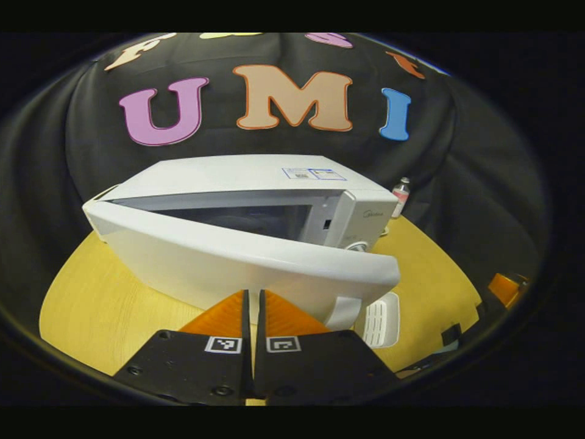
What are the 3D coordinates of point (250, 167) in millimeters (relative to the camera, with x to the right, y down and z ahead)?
(-64, -95, 296)

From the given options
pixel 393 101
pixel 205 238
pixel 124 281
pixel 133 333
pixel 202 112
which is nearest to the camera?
pixel 205 238

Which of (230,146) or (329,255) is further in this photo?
(230,146)

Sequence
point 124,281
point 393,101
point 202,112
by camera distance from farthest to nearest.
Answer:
point 393,101, point 202,112, point 124,281

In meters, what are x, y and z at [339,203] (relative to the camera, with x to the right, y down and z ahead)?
(0.064, -0.024, 0.255)

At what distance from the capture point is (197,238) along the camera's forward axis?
0.14 metres

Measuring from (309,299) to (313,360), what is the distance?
0.10 m

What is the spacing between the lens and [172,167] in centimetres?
29.1

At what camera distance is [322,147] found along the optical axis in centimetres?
60.1

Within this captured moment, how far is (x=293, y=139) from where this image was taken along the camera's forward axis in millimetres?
564

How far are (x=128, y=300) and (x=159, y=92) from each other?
2.139ft

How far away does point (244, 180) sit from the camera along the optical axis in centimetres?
24.0

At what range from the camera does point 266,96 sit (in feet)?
1.49

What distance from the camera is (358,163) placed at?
673mm

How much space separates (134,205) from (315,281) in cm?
22.8

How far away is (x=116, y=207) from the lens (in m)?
0.15

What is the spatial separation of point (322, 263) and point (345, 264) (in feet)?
0.06

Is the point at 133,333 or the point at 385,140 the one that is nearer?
the point at 133,333

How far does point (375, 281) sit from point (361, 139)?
2.093 feet

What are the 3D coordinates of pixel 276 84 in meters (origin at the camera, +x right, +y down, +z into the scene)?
(-0.020, -0.440, 0.434)

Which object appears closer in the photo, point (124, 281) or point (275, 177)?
point (275, 177)

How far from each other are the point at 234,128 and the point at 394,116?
0.59 m

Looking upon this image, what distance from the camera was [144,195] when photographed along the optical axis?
18.2 cm
